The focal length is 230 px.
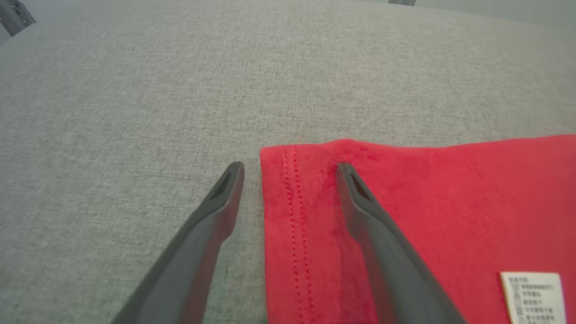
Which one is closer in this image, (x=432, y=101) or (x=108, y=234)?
(x=108, y=234)

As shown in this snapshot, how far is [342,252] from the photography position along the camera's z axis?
0.333 feet

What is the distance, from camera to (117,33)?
0.648 ft

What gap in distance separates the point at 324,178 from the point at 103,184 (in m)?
0.112

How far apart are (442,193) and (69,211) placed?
183 millimetres

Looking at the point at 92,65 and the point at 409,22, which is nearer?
the point at 92,65

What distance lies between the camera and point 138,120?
13.8 cm

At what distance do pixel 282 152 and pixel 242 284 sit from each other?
0.065m

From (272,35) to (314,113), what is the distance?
0.324ft

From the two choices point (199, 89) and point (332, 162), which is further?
point (199, 89)

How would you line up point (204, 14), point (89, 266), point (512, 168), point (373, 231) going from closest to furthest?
point (373, 231) → point (89, 266) → point (512, 168) → point (204, 14)

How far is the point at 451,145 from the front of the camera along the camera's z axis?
136 millimetres

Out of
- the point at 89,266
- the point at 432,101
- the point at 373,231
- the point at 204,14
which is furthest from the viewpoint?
the point at 204,14

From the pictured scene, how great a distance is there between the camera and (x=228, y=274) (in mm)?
97

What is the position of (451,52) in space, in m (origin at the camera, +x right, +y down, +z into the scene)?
(0.140, -0.094, 0.194)

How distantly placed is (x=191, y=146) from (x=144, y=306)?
8.9 centimetres

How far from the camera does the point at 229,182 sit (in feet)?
0.296

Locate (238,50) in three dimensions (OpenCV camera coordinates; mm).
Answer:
(-39, -89, 181)

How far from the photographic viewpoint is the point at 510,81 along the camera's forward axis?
0.174m

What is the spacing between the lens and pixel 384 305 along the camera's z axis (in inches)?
2.44

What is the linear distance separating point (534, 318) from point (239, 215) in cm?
13.1

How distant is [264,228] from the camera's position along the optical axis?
0.345 ft

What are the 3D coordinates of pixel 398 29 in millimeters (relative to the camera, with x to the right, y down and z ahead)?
(106, -127, 216)
